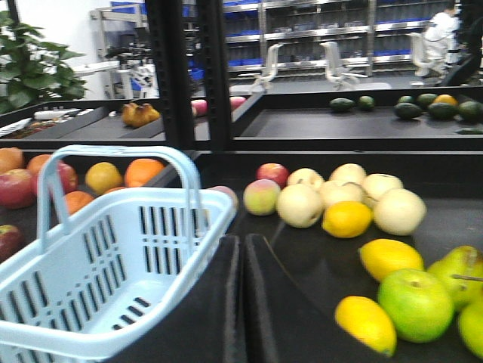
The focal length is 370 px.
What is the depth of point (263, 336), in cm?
6.7
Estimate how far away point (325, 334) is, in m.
0.067
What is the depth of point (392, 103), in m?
1.555
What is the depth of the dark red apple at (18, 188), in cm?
87.3
